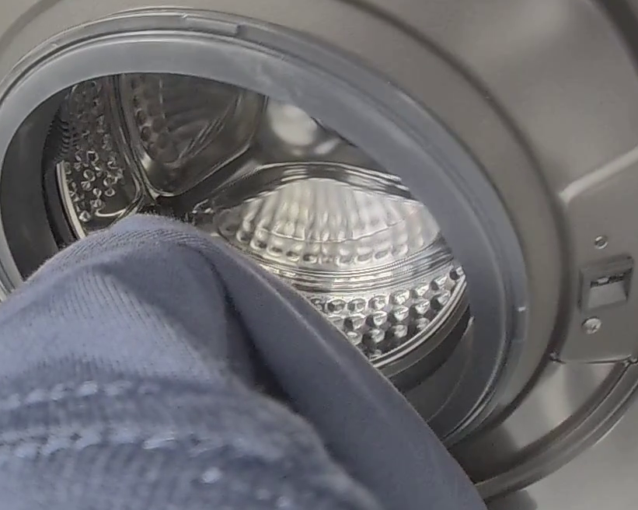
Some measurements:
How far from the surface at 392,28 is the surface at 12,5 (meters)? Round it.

~0.16 meters

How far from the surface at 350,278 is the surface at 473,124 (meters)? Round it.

~0.41 meters

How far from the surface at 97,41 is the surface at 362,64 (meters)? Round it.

~0.10 meters

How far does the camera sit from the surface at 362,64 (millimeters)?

~120 millimeters

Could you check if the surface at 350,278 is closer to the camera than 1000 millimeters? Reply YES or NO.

YES

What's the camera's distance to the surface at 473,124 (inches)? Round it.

~5 inches

